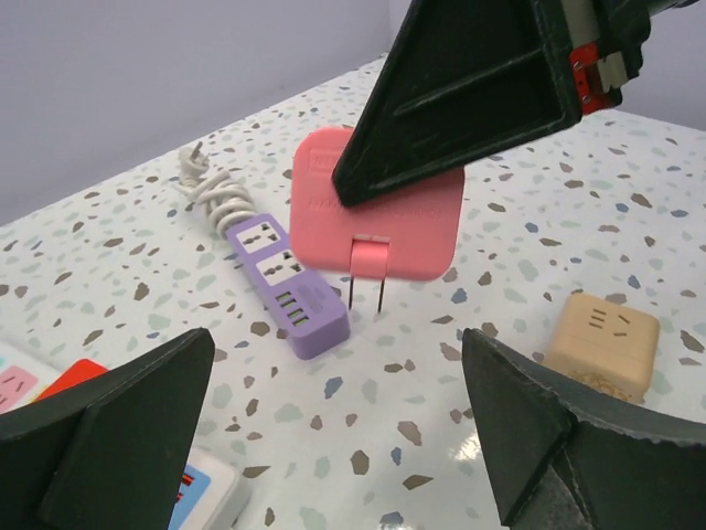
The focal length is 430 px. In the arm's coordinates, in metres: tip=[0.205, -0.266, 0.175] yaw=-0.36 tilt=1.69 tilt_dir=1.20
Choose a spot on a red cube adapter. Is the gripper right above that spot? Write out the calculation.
Red cube adapter: pixel (400, 234)
Where the gripper would land: (376, 512)
Gap right in the picture ~ 0.025 m
Gap up in the picture ~ 0.037 m
Picture right, in the arm's axes = (cos(yaw), sin(yaw)) = (cos(-0.36), sin(-0.36)) = (0.936, -0.352)
Picture up, in the arm's axes = (-sin(yaw), cos(yaw)) = (0.352, 0.936)
Move = gap right * picture right + gap up * picture up = 0.025 * (0.936, -0.352) + 0.037 * (0.352, 0.936) = (0.036, 0.026) m
Goal = tip + move = (0.205, -0.266) + (0.036, 0.026) = (0.241, -0.240) m
Distance to move = sqrt(0.036**2 + 0.026**2) = 0.044 m
Lined up (within 0.02 m)? 0.044 >= 0.02, so no
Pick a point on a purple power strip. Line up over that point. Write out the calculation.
Purple power strip: pixel (302, 303)
Where the gripper would land: (376, 512)
Gap right in the picture ~ -0.051 m
Gap up in the picture ~ 0.145 m
Picture right, in the arm's axes = (cos(yaw), sin(yaw)) = (cos(-0.36), sin(-0.36)) = (0.936, -0.352)
Picture up, in the arm's axes = (-sin(yaw), cos(yaw)) = (0.352, 0.936)
Move = gap right * picture right + gap up * picture up = -0.051 * (0.936, -0.352) + 0.145 * (0.352, 0.936) = (0.003, 0.154) m
Goal = tip + move = (0.205, -0.266) + (0.003, 0.154) = (0.208, -0.112) m
Distance to move = sqrt(0.003**2 + 0.154**2) = 0.154 m
Lined up before the move (within 0.02 m)? 0.154 >= 0.02, so no
